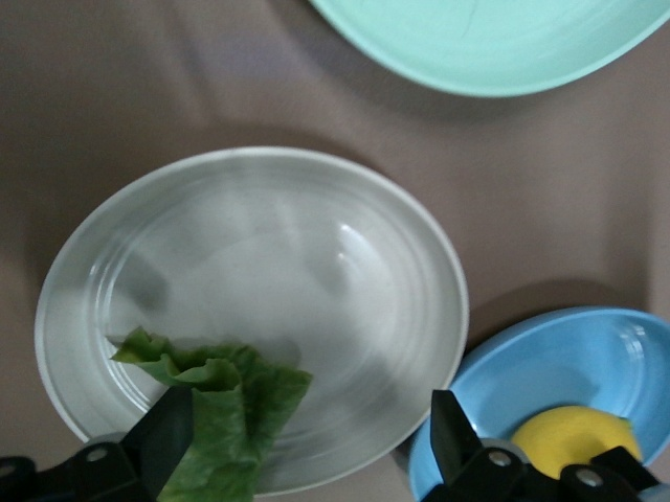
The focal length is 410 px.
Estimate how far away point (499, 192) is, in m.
0.209
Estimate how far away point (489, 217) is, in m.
0.214
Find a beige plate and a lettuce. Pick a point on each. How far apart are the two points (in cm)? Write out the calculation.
Beige plate: at (314, 272), depth ≈ 20.5 cm
Lettuce: at (225, 417), depth ≈ 20.4 cm
Offset across the image ≈ 8.6 cm
Depth offset = 20.5 − 20.4 = 0.1 cm
Distance = √(offset across the image² + depth offset²) = √(8.6² + 0.1²) = 8.6 cm
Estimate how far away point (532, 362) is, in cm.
26.1
